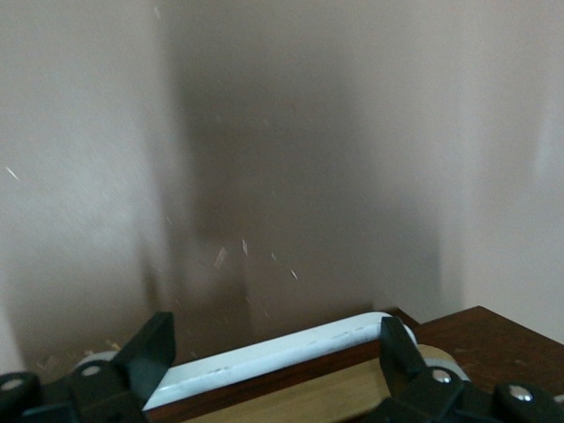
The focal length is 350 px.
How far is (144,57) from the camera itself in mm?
243

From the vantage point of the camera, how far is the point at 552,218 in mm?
374

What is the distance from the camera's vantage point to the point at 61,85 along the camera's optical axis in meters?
0.233

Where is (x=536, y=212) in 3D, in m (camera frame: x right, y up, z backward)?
(0.271, -0.001, -0.366)

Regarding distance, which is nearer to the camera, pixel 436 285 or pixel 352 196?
pixel 352 196

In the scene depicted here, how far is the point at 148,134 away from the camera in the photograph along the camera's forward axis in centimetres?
25.2

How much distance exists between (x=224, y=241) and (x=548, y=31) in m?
0.361

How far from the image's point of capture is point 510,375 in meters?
0.188

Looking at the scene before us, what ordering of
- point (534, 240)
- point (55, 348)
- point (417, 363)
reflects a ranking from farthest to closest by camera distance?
1. point (534, 240)
2. point (55, 348)
3. point (417, 363)

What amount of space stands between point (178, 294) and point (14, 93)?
175 mm

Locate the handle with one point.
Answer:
[275, 351]

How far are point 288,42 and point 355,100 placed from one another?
71 mm

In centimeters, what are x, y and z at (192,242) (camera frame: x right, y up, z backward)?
(-7.0, -2.4, -27.4)

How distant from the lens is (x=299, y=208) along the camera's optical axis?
29.3 centimetres

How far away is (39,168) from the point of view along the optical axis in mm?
238

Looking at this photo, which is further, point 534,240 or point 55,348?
point 534,240

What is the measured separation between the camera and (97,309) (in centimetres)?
26.3

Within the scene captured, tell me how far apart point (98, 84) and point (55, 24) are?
0.134 feet
